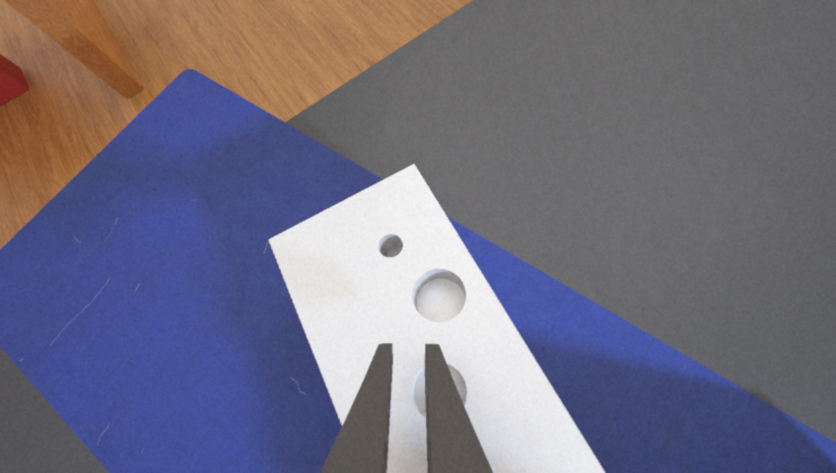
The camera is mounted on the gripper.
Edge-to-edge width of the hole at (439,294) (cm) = 2.3
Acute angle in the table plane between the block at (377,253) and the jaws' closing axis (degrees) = 62
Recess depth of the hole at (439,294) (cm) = 1.9
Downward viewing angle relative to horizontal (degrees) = 69
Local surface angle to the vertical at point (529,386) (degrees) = 90
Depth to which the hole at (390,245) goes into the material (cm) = 1.9
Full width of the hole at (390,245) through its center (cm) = 1.1
